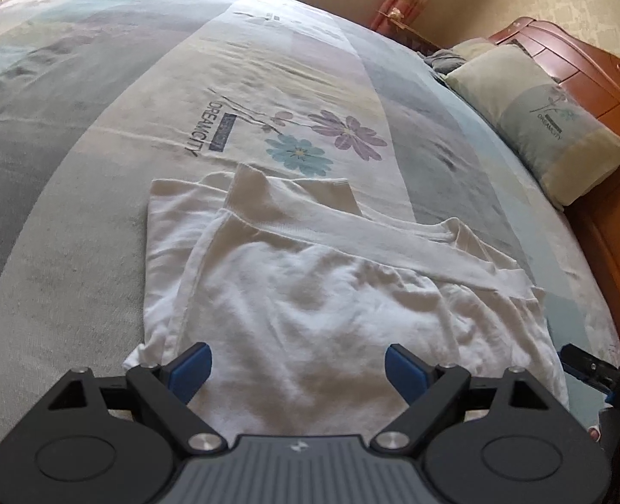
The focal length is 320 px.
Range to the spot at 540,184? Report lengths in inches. It's 26.7in away.
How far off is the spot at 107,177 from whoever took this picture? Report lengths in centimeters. It's 20.4cm away.
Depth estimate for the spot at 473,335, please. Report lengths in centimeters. Approximately 24.2cm.
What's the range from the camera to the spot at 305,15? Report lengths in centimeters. Close to 80.9cm.
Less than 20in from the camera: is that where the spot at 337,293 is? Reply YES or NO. YES
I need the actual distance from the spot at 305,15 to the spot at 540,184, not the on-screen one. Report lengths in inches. Close to 33.6in.
